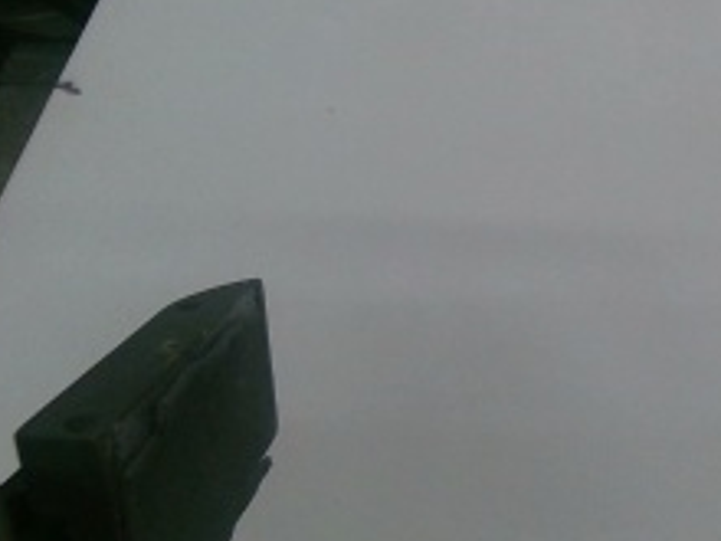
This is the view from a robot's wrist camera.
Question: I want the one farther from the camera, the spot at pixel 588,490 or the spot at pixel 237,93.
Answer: the spot at pixel 237,93

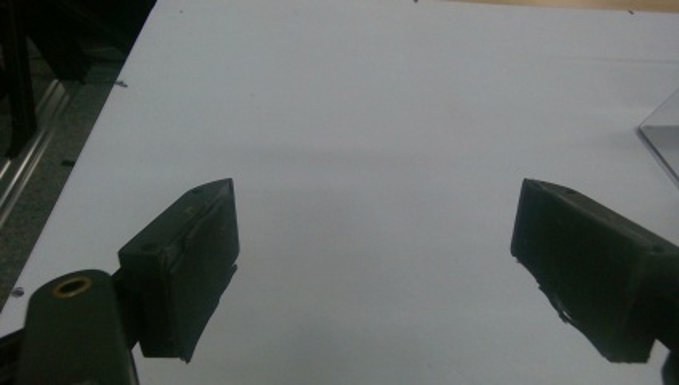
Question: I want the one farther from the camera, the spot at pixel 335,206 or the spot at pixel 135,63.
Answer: the spot at pixel 135,63

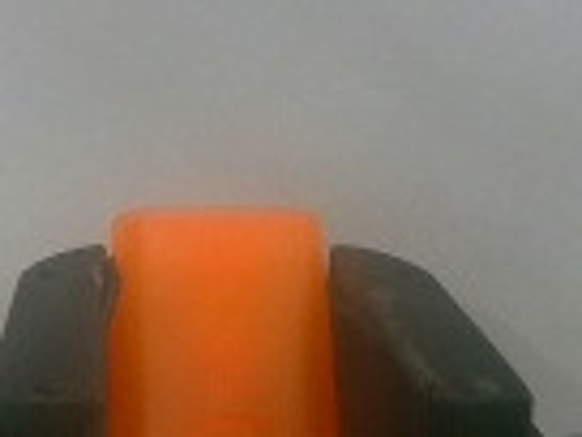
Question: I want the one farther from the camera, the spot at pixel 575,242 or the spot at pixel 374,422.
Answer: the spot at pixel 575,242

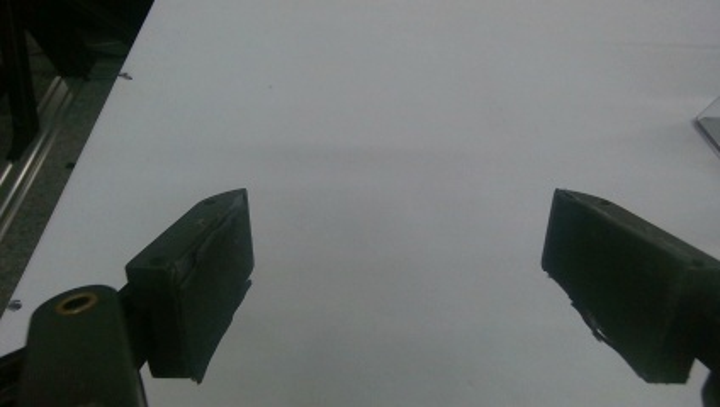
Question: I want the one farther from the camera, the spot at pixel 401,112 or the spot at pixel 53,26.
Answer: the spot at pixel 53,26

